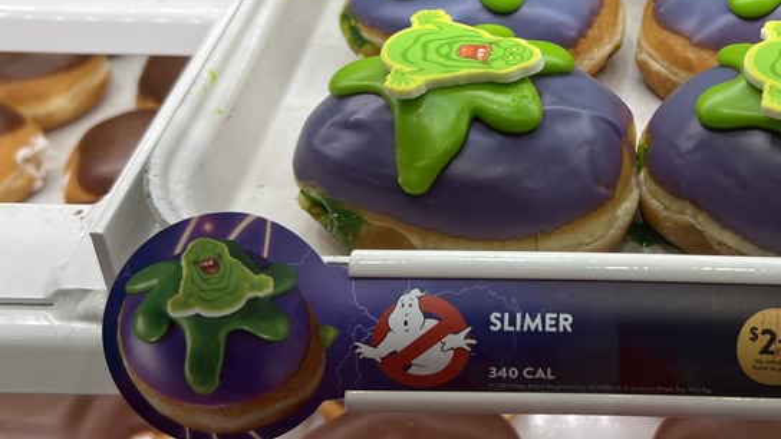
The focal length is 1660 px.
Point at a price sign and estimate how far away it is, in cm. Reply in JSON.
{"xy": [431, 333], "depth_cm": 38.7}
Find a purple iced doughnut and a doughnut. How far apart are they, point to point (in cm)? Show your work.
Purple iced doughnut: at (480, 168), depth ≈ 44.9 cm
Doughnut: at (460, 157), depth ≈ 45.0 cm
Offset in the image plane ≈ 0.6 cm
Depth offset = 45.0 - 44.9 = 0.1 cm
Straight-line distance = sqrt(offset in the image plane^2 + depth offset^2) = sqrt(0.6^2 + 0.1^2) = 0.6 cm
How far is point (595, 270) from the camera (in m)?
0.396
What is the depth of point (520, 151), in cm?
45.3
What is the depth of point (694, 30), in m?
0.536
